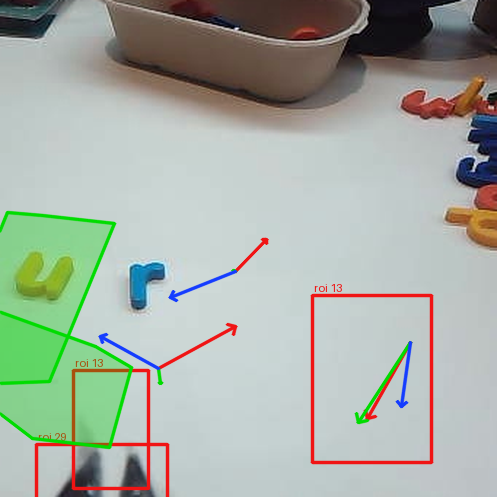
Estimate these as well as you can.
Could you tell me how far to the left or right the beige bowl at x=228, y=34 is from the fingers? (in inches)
1.5 to the right
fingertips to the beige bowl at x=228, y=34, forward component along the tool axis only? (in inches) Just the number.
13.8
